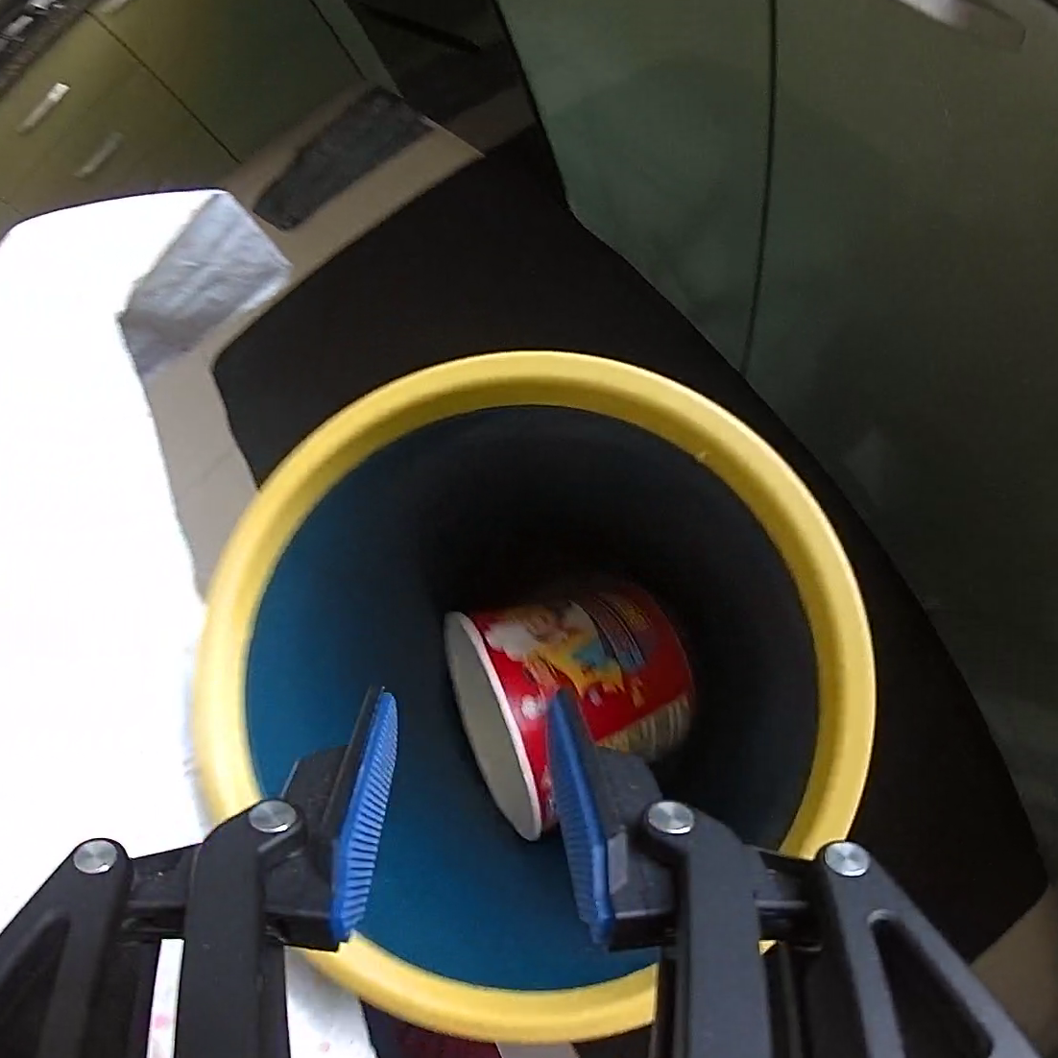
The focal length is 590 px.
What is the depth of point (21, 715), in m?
0.182
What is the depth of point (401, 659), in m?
0.307
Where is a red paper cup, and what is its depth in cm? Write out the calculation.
Position in the image: (606, 644)
Opposite edges: (466, 733), (691, 676)
Size in pixels = √((691 - 466)² + (733 - 676)²) = 232 px
Actual size ≈ 12.1 cm
Depth = focal length · actual size / size in pixels = 590 · 12.1 / 232 = 30.8 cm
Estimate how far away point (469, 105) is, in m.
0.835
